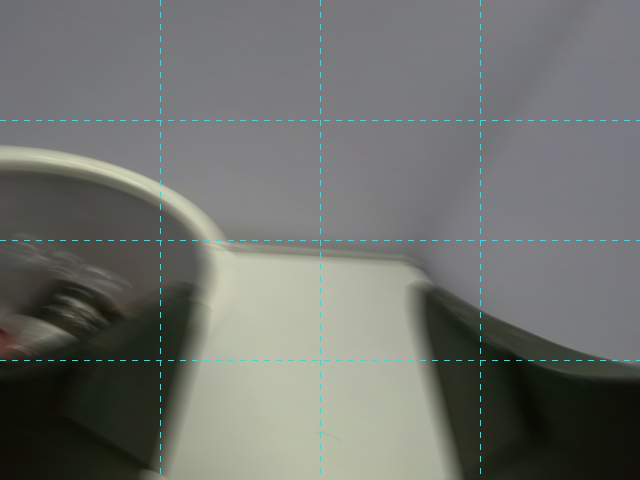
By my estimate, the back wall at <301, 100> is 693mm from the camera.
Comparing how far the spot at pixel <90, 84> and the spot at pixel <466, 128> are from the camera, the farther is the spot at pixel <466, 128>.
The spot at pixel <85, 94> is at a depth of 555mm.
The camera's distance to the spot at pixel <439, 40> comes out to 721mm.
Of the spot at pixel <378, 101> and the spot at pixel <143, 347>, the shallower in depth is the spot at pixel <143, 347>.
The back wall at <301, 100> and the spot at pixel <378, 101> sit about 160mm from each other.
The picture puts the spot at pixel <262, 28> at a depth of 590mm.
